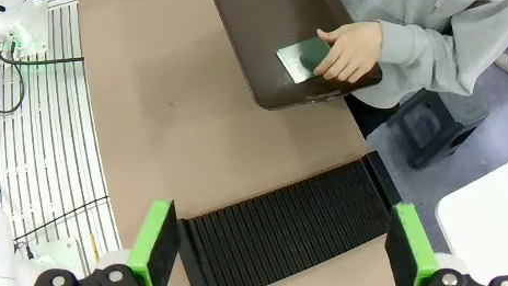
How wide should I open the fingers to get around the slotted black rack? (Unit: centimeters)
Answer:
17.6
